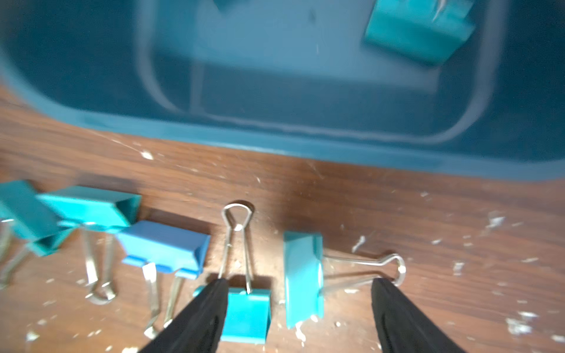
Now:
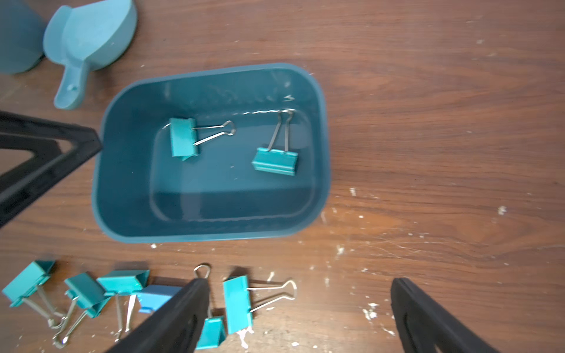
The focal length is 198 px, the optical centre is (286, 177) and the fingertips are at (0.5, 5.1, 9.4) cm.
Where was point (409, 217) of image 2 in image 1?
out of view
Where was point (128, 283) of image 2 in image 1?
[102, 213]
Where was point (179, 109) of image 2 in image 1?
out of view
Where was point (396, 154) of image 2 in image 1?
out of view
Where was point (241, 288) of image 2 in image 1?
[310, 256]
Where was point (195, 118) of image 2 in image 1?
out of view
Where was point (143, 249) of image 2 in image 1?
[127, 158]
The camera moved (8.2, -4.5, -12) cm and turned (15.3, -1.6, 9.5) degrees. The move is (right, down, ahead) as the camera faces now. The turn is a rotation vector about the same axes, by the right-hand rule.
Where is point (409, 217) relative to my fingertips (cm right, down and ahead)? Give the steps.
In image 1: out of view, so can't triangulate
Estimated depth ≈ 23.8 cm
Right of the camera ≈ 14.8 cm
Down from the camera ≈ 4.5 cm
Offset = (right, down, depth) - fingertips = (14.8, 4.5, 23.8) - (0.5, 5.1, 9.4) = (14.3, -0.6, 14.4) cm
If I closed now, would that point be between the fingertips? no
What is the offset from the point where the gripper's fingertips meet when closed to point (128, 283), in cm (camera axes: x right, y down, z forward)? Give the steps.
In image 1: (102, 213)
Lens distortion: small
With the camera's turn undone = (102, 213) rotated by (-15.3, 1.6, -9.5) degrees = (106, 303)
Parallax in x = 106 - 128 = -22 px
Pixels from centre = 106 - 286 = -180 px
Depth = (focal length * move right - pixels from centre * move ahead) / parallax = (198 * 8.2 - (-180) * (-12)) / (-22) = (1623.6 - 2160) / (-22) = -536.4 / (-22) = 24.4 cm
Right of the camera ≈ -19.5 cm
Down from the camera ≈ 12.2 cm
Offset = (right, down, depth) - fingertips = (-19.5, 12.2, 24.4) - (0.5, 5.1, 9.4) = (-20.0, 7.1, 15.0) cm
If I closed now, would that point be between the fingertips? no
